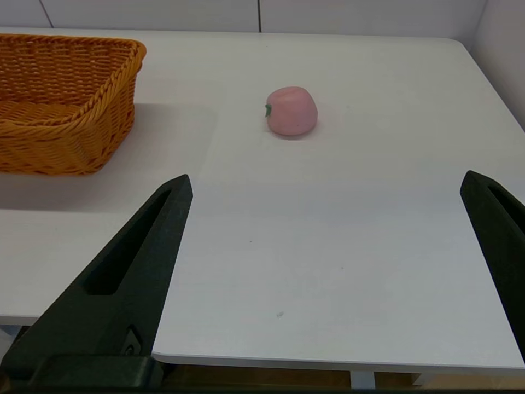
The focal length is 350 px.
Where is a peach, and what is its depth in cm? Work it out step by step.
Position in the image: (292, 111)
Opposite edges: (265, 115), (316, 108)
Size in pixels = √((316 - 265)² + (115 - 108)²) = 51 px
Real size ≈ 6.1 cm
Depth = focal length · real size / size in pixels = 350 · 6.1 / 51 = 41.9 cm
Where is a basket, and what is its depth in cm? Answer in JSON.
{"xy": [36, 98], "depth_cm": 45.4}
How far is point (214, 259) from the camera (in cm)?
29.6
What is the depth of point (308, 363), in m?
0.24
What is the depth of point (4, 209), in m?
0.33
